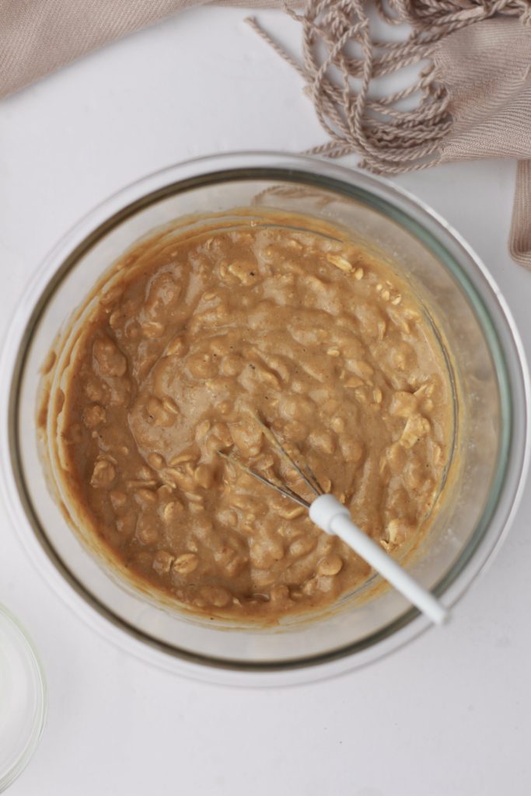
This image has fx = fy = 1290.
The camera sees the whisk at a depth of 19.2 inches.
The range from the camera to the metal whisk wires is 21.9 inches.
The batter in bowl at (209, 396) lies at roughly 22.2 inches from the camera.
